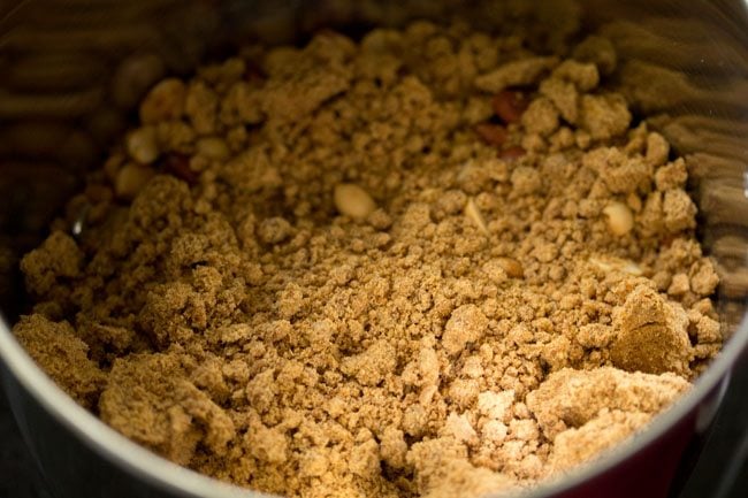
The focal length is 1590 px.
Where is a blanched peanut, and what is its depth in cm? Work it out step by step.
Position in the image: (163, 101)
Opposite edges: (143, 122), (183, 83)
Size in pixels = √((183 − 143)² + (122 − 83)²) = 56 px
Actual size ≈ 1.4 cm
Depth = focal length × actual size ÷ size in pixels = 1590 × 1.4 ÷ 56 = 39.8 cm
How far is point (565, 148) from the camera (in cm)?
38.1
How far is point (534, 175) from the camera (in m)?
0.373
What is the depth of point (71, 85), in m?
0.384
